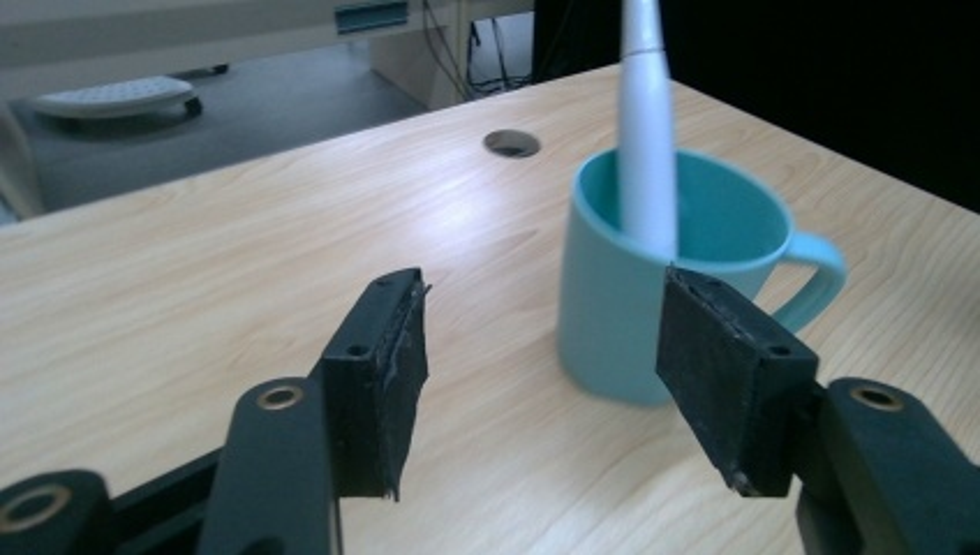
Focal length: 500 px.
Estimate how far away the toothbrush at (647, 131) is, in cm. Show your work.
Actual size ~ 2.2 cm
Edge pixels: (618, 131), (671, 131)
Size in the image = 671 - 618 = 53 px
Depth = focal length * actual size / size in the image = 500 * 2.2 / 53 = 20.8 cm
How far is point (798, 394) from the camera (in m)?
0.070
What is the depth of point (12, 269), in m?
0.287
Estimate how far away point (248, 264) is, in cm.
30.2
